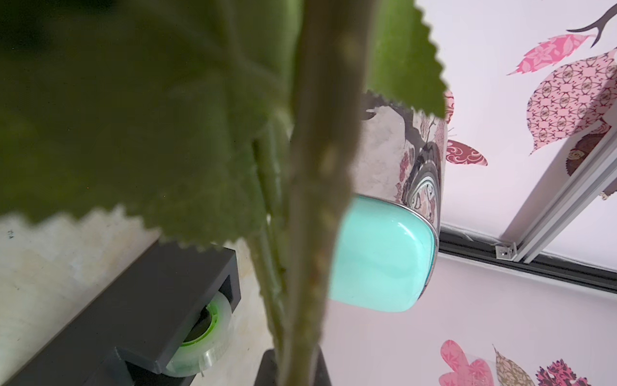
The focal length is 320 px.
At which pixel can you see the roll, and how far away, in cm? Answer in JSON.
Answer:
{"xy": [207, 340], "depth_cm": 17.8}

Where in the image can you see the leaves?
(98,117)

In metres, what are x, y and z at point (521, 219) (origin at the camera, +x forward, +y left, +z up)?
(0.682, -0.422, -0.048)

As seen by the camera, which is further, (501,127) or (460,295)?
(460,295)

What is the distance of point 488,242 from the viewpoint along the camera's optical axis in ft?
2.481

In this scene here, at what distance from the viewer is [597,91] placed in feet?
1.457

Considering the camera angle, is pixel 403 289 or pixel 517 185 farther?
pixel 517 185

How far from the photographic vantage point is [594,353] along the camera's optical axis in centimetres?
65.1

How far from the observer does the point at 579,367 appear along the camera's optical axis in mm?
642

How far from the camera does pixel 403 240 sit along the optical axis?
29.7cm

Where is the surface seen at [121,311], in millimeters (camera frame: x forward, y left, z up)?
(169, 101, -60)

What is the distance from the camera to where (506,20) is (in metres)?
0.406

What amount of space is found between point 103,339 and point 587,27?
0.539m

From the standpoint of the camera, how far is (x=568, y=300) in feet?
2.301

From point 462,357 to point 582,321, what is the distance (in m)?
0.242

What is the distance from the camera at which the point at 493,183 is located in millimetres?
628

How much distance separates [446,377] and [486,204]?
32.4 cm

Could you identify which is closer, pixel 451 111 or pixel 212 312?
pixel 212 312

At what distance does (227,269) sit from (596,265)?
80.2 centimetres
